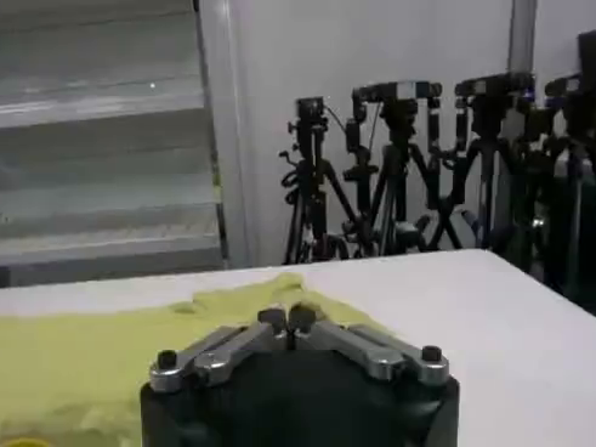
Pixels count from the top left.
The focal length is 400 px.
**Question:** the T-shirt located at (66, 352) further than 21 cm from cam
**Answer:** yes

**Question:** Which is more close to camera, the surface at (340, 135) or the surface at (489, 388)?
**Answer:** surface at (489, 388)

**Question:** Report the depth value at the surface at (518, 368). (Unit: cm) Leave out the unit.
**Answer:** 36.2

